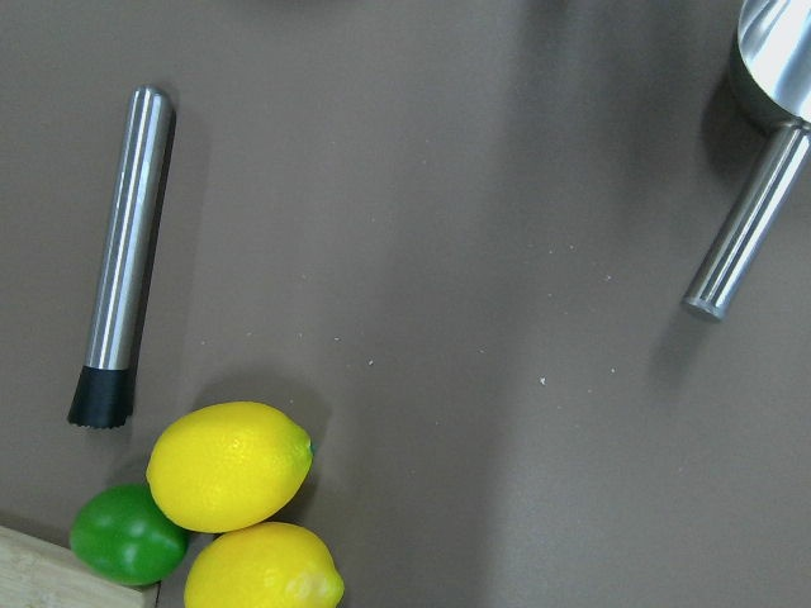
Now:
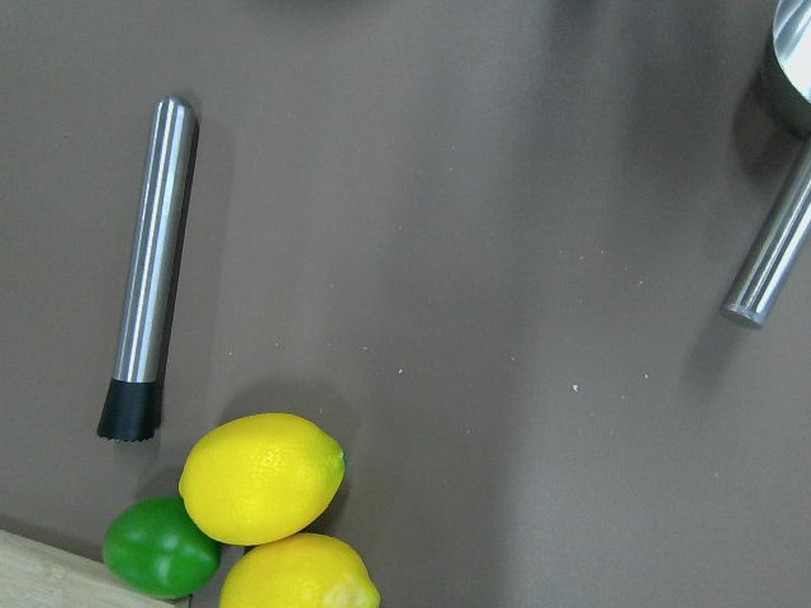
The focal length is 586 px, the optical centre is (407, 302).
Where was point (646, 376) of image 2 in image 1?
[613, 370]
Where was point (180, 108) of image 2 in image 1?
[157, 97]
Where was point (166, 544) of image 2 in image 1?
[133, 530]
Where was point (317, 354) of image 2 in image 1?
[289, 344]
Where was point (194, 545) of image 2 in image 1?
[161, 532]
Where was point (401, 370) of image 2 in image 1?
[371, 361]
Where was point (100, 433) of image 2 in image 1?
[71, 420]
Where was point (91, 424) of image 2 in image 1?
[62, 411]
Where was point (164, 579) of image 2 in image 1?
[130, 566]
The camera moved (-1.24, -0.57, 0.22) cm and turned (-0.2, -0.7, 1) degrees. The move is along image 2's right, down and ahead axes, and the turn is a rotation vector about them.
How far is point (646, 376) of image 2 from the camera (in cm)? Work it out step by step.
Match in image 1: (613, 370)
Lens distortion: small
Without the rotation = (613, 370) rotated by (0.2, 0.7, -1) degrees = (622, 365)
Shift in x = 622 − 646 = -24 px
Pixels from centre = 622 − 407 = 215 px
Depth = (focal length × move right − pixels from centre × move ahead) / shift = (586 × (-1.24) − 215 × 0.22) / (-24) = (-726.64 − 47.3) / (-24) = -773.94 / (-24) = 32.2 cm
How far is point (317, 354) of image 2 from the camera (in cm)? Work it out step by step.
Match in image 1: (289, 344)
Lens distortion: small
Without the rotation = (289, 344) rotated by (0.2, 0.7, -1) degrees = (297, 344)
Shift in x = 297 − 317 = -20 px
Pixels from centre = 297 − 407 = -110 px
Depth = (focal length × move right − pixels from centre × move ahead) / shift = (586 × (-1.24) − (-110) × 0.22) / (-20) = (-726.64 − (-24.2)) / (-20) = -702.44 / (-20) = 35.1 cm
